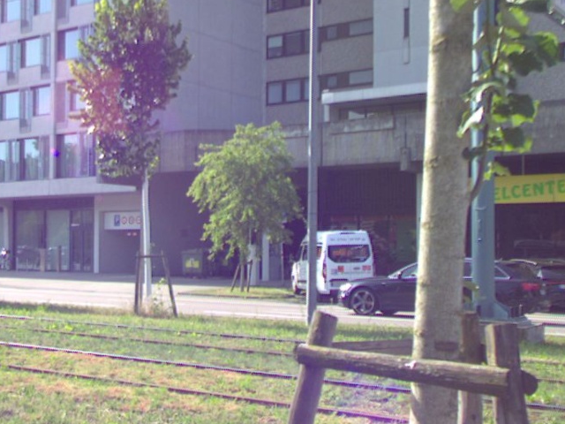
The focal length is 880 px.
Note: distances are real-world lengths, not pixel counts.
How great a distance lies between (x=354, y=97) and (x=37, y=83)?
57.4 feet

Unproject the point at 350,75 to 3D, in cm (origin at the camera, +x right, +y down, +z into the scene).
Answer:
(368, -750, 5147)

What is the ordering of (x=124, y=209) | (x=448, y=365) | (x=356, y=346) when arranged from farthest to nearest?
(x=124, y=209)
(x=356, y=346)
(x=448, y=365)

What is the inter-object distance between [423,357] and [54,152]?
1510 inches

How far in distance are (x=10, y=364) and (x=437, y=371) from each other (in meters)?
4.73

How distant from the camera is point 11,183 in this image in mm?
48727

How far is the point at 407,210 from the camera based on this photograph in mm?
42990

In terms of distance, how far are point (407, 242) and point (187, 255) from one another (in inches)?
405

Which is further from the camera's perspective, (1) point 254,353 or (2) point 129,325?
(2) point 129,325

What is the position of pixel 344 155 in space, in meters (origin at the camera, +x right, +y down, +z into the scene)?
(2.39, -2.19, 36.85)

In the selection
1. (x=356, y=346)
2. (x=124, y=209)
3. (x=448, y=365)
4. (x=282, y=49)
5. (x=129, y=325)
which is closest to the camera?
(x=448, y=365)

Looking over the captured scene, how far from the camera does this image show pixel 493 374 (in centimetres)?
997

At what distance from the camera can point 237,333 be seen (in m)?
13.9

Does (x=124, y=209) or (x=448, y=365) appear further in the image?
(x=124, y=209)

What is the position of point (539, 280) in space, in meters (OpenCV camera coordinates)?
(5.53, 1.47, 20.80)

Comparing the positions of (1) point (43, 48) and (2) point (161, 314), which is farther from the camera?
(1) point (43, 48)

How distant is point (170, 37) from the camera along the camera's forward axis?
56.0 ft

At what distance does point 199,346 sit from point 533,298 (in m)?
10.7

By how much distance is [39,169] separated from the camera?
47.5 meters

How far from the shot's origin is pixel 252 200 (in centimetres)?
3216

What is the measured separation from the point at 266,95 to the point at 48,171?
14.5 metres

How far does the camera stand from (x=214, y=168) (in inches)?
1313

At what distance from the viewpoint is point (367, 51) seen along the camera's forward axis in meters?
50.9
